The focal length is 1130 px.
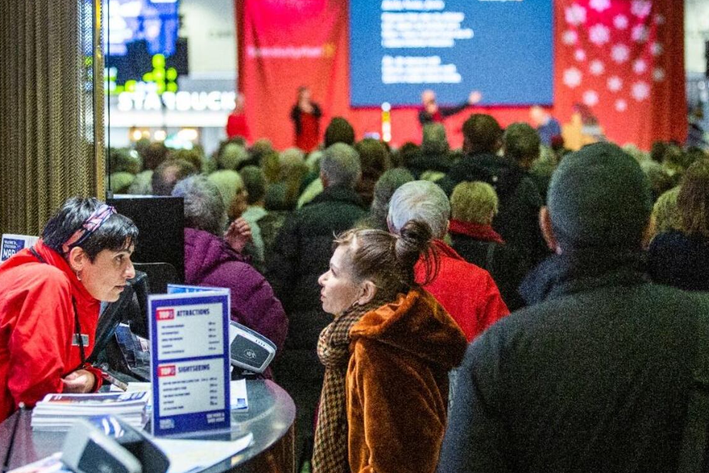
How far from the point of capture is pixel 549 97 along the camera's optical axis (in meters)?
15.3

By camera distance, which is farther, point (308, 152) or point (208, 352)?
point (308, 152)

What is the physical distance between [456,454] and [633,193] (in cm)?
55

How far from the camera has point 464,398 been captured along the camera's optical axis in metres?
1.97

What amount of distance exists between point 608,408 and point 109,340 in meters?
2.01

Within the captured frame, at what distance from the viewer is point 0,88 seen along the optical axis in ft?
14.3

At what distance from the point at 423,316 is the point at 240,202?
270 cm

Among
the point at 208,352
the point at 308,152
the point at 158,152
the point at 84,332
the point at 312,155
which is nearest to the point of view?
the point at 208,352

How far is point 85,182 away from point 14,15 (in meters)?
0.70

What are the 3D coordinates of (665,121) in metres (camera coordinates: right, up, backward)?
(4.39, 1.63, -16.05)

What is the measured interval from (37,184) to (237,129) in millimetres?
9760

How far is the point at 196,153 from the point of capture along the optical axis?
709 centimetres

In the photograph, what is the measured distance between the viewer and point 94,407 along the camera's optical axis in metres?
2.82

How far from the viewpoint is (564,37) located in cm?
1548

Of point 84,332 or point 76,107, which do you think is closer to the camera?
point 84,332

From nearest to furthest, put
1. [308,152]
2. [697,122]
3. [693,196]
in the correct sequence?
[693,196]
[308,152]
[697,122]

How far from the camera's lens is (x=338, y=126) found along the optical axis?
7.35 m

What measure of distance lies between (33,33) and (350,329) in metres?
2.15

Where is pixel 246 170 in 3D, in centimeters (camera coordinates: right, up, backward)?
(-57, 35, -598)

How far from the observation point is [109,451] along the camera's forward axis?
2133 mm

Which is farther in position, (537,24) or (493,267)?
(537,24)

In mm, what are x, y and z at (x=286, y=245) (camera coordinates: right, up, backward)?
(-306, -38, -5070)

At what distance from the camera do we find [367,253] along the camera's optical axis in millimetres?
2943
